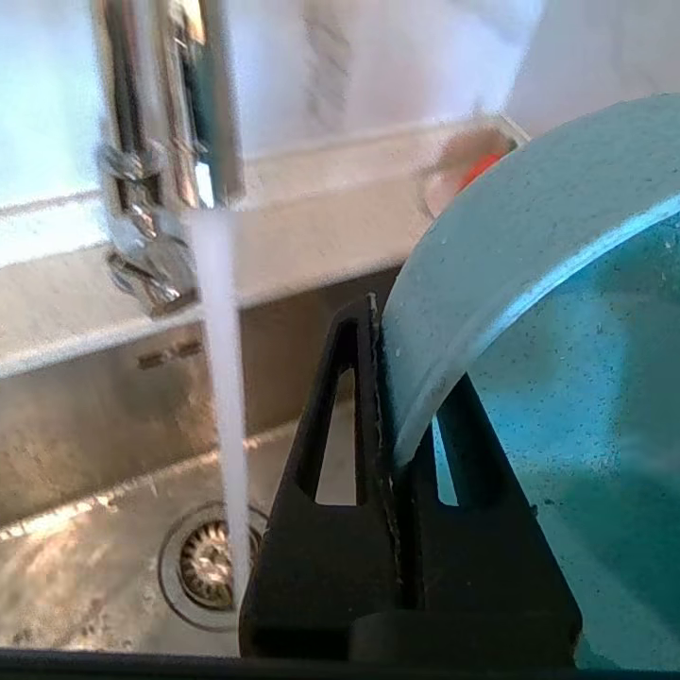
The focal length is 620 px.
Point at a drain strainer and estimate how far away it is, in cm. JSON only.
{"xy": [194, 555], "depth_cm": 55.8}
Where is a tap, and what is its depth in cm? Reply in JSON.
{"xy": [190, 166], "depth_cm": 18.4}
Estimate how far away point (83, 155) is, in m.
0.442
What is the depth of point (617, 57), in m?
0.496
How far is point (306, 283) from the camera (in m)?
0.496
